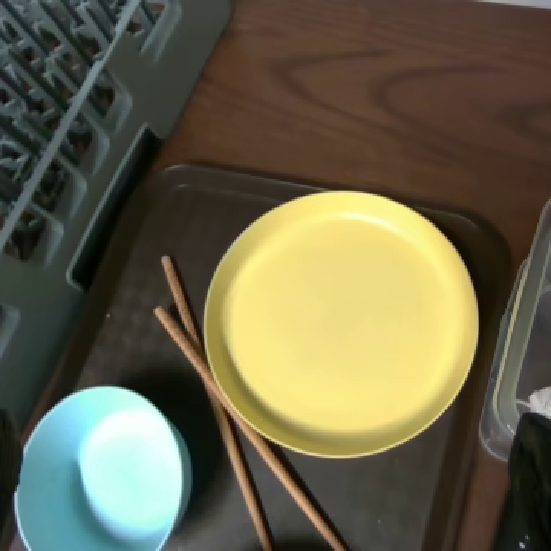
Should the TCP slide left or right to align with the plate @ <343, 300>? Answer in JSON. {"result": "right"}
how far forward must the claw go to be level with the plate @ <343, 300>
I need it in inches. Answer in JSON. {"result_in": 10}
